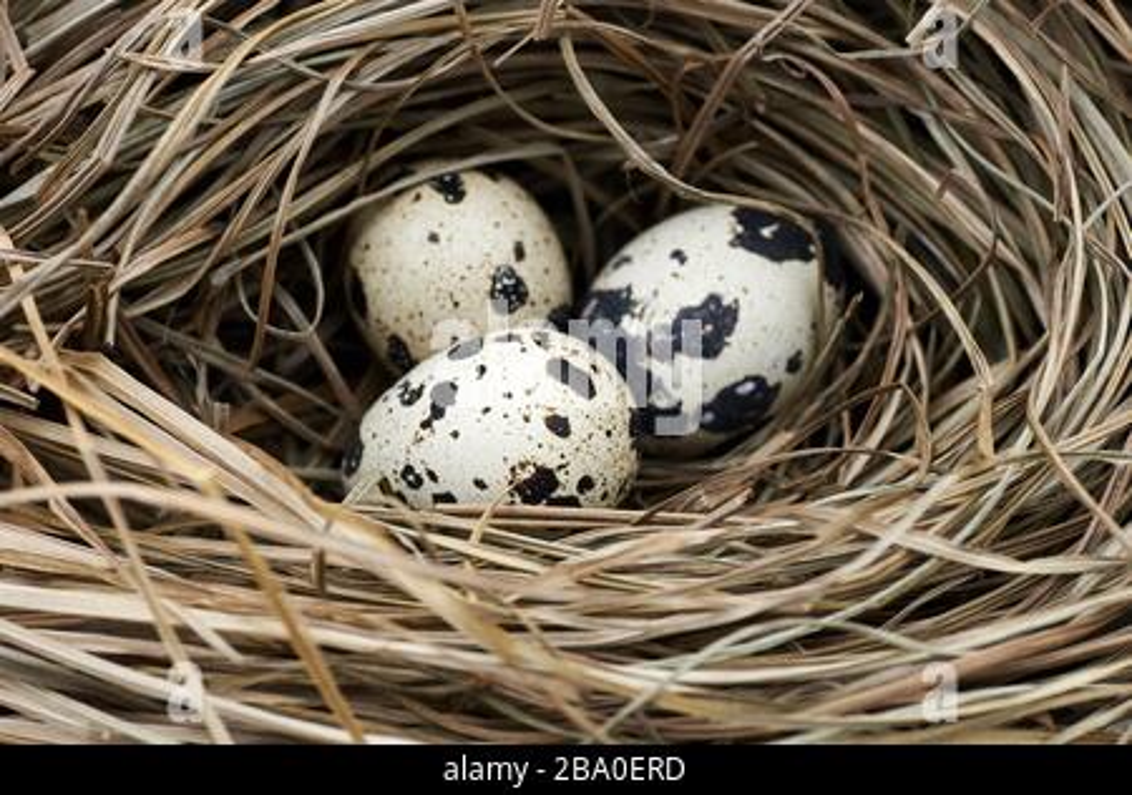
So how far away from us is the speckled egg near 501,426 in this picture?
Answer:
0.287 metres
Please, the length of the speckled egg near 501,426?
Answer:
0.032 metres
